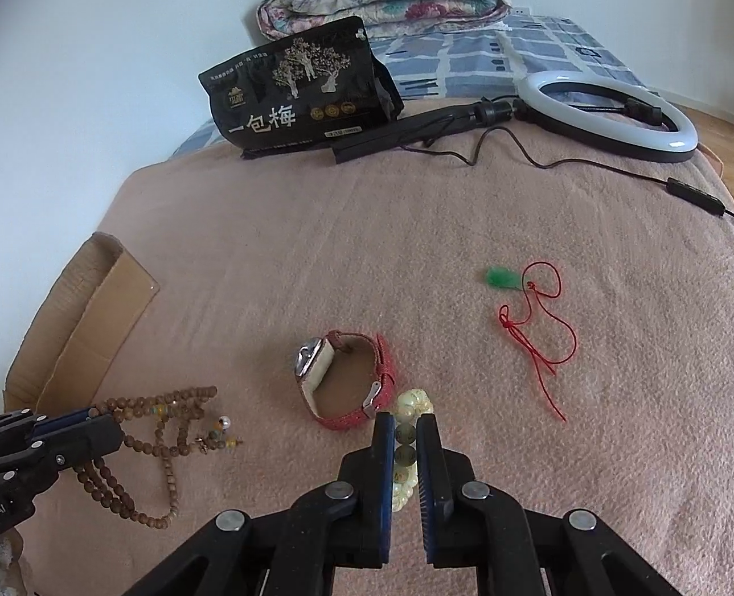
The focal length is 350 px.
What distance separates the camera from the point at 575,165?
0.284 m

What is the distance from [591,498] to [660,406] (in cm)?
7.2

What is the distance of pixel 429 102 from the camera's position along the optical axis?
41.8 cm

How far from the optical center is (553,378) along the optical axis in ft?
0.581

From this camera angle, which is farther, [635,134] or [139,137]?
[139,137]

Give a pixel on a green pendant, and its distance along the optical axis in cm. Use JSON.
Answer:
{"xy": [502, 277], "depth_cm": 22.8}

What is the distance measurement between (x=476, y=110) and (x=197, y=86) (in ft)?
2.527

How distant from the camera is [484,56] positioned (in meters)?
0.581

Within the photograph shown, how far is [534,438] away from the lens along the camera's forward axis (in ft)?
0.530

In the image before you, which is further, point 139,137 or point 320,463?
point 139,137

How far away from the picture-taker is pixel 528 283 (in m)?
0.215

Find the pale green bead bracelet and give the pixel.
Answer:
(413,405)

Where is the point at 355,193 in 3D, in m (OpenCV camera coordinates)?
(-0.013, -0.101, 0.331)

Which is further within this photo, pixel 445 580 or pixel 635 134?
pixel 635 134

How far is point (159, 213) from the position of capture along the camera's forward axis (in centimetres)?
45.6

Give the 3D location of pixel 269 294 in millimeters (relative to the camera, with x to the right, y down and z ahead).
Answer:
(-80, -4, 280)

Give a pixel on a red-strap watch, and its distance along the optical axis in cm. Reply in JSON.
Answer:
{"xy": [348, 385], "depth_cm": 21.2}

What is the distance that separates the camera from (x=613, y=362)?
170 mm

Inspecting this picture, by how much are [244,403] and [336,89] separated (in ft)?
1.073

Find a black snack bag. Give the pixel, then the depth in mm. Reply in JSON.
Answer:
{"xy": [299, 97], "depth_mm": 360}

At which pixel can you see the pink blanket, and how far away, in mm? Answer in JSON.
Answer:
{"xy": [339, 254], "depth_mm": 285}

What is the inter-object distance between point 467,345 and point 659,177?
28.5cm

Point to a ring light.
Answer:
[607, 106]
